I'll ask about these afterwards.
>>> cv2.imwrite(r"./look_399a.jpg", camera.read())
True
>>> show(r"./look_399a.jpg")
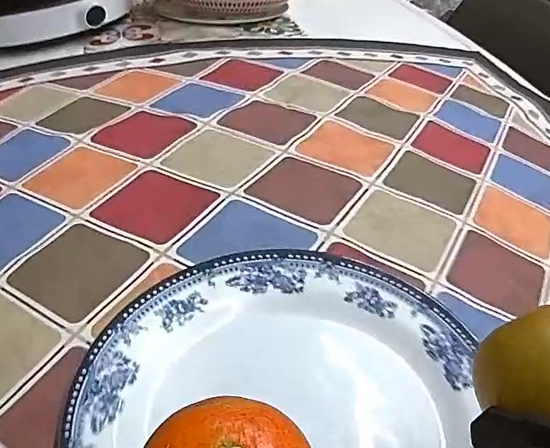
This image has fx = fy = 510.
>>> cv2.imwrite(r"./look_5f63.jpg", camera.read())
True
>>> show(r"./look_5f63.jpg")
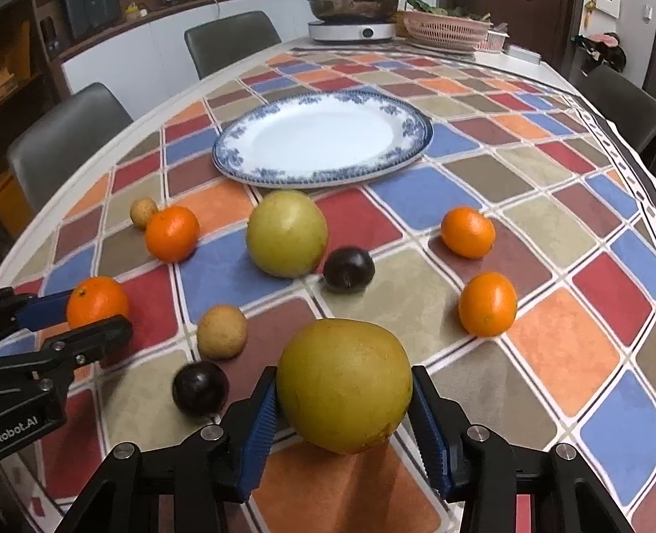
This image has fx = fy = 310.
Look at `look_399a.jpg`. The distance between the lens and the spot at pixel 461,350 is 10 inches.
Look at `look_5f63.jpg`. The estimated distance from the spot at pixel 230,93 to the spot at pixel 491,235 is 19 inches.
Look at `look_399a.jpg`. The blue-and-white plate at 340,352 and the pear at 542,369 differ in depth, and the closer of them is the pear.
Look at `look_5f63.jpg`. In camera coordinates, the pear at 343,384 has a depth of 3 inches.
